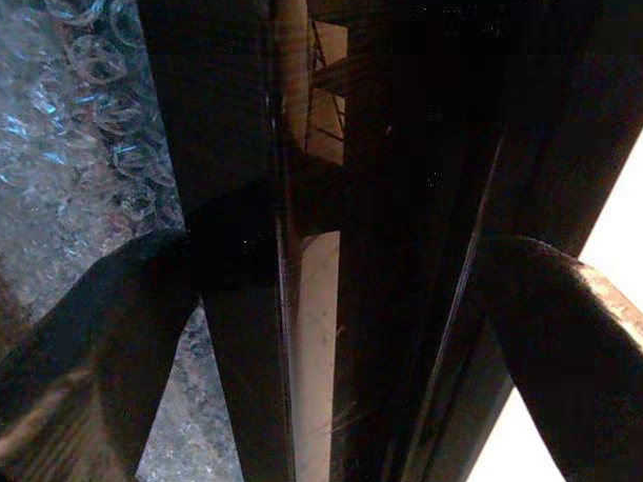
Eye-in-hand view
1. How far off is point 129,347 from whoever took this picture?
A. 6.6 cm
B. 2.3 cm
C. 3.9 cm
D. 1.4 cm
A
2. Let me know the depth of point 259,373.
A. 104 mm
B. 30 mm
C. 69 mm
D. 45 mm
A
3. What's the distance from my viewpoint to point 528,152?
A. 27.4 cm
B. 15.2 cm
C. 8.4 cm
C
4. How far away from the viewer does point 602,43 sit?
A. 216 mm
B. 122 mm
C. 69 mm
C
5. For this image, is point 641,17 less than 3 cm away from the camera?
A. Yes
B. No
B
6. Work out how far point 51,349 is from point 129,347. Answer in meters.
0.011 m
